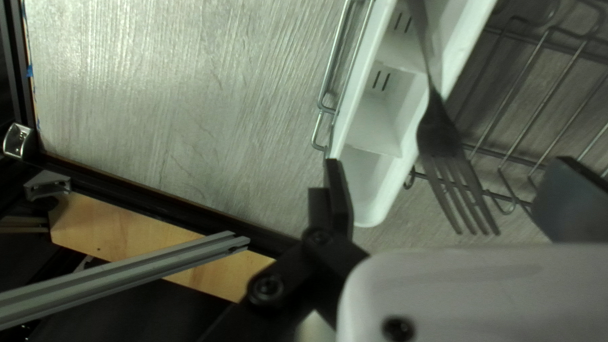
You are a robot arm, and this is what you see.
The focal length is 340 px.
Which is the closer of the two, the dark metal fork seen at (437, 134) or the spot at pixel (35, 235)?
dark metal fork seen at (437, 134)
